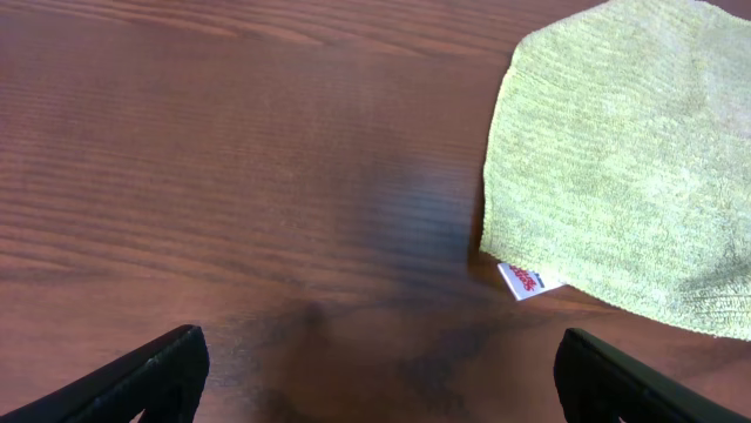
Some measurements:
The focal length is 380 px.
- Swinging the camera right or left: which one points it more away from the tag at x=525, y=282?
= left
- Which edge of the photo, left or right, is the tag at x=525, y=282 farther from?
= left
